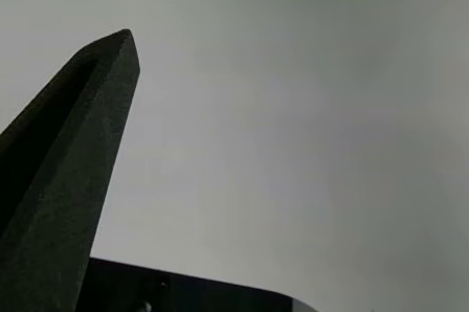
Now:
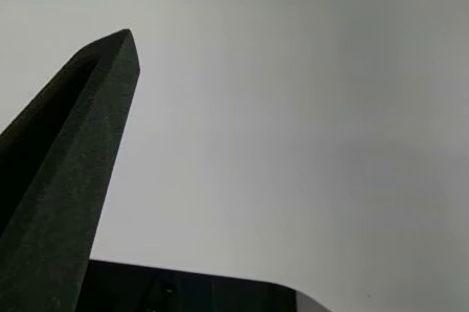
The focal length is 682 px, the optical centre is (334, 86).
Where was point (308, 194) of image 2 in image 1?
[317, 207]
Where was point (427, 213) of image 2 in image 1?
[436, 233]
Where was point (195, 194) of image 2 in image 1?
[203, 200]
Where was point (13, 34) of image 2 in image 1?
[24, 29]
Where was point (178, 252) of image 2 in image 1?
[183, 256]
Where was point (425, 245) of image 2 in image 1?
[432, 264]
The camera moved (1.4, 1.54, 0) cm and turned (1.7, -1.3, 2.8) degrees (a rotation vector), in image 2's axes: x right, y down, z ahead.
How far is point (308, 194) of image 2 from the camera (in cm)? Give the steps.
Match in image 1: (317, 207)
Lens distortion: small
Without the rotation = (317, 207) rotated by (-1.7, 1.3, -2.8) degrees = (339, 228)
Shift in y = 228 - 194 = 34 px
Pixels from centre = 228 - 86 = 142 px
Depth = (focal length * move down - pixels from centre * move ahead) / shift = (682 * 1.54 - 142 * 0) / 34 = (1050.28 - 0) / 34 = 1050.28 / 34 = 30.9 cm
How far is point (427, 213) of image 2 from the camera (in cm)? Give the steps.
Match in image 1: (436, 233)
Lens distortion: small
Without the rotation = (436, 233) rotated by (-1.7, 1.3, -2.8) degrees = (460, 249)
Shift in y = 249 - 213 = 36 px
Pixels from centre = 249 - 86 = 163 px
Depth = (focal length * move down - pixels from centre * move ahead) / shift = (682 * 1.54 - 163 * 0) / 36 = (1050.28 - 0) / 36 = 1050.28 / 36 = 29.2 cm
